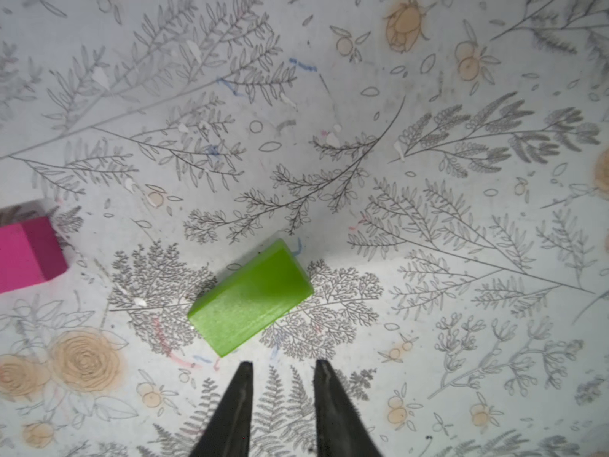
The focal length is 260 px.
How much left-right adjustment before the fingers are lined up with the green block?
18 millimetres to the left
Would the gripper still be short of the green block after advancing 90 millimetres in the direction it points?
A. No
B. Yes
A
